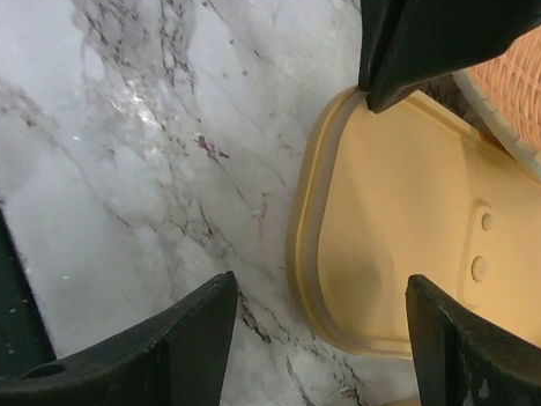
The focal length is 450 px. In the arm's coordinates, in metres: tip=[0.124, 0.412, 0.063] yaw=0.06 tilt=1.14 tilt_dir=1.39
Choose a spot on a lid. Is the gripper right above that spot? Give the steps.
Lid: at (407, 194)
Where the gripper would land: (319, 287)
Error right in the picture ≈ 0.035 m
Error up in the picture ≈ 0.035 m
Picture right, in the arm's axes = (cos(yaw), sin(yaw)) = (cos(0.06), sin(0.06)) = (0.998, 0.060)
Picture up, in the arm's axes = (-sin(yaw), cos(yaw)) = (-0.060, 0.998)
Move = error right × picture right + error up × picture up = 0.035 × (0.998, 0.060) + 0.035 × (-0.060, 0.998) = (0.033, 0.037) m
New position = tip + move = (0.124, 0.412) + (0.033, 0.037) = (0.157, 0.449) m
Length of the move = √(0.033² + 0.037²) = 0.050 m
Lined up (within 0.02 m)? 0.050 ≥ 0.02, so no
